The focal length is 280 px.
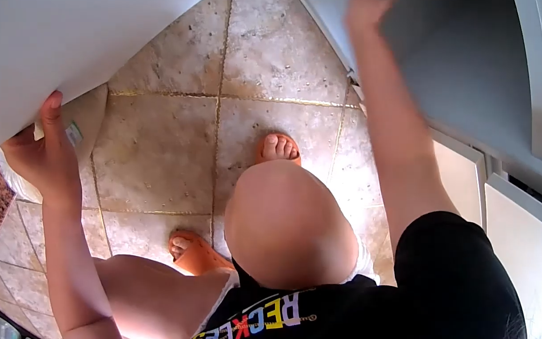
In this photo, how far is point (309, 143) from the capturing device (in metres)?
0.66

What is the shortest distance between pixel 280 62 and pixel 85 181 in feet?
1.80

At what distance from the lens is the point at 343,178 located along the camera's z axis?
2.405 feet

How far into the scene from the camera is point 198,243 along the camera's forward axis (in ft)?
2.20

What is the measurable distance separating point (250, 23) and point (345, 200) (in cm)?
54.5

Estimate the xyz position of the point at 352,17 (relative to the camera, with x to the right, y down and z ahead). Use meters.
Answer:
(0.115, -0.208, 0.327)

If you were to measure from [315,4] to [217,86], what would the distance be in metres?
0.27

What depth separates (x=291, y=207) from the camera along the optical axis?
0.801 ft

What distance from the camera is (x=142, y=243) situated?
0.68 meters

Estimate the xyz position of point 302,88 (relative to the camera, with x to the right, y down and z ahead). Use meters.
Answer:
(0.071, -0.179, 0.591)

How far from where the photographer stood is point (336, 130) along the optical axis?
0.66 m

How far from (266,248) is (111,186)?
0.50 metres

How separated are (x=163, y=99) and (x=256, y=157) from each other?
0.25m

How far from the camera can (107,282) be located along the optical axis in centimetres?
35.1

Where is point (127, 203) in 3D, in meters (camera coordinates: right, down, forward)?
(-0.354, 0.093, 0.613)

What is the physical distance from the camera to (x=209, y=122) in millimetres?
574

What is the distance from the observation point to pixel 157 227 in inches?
26.34
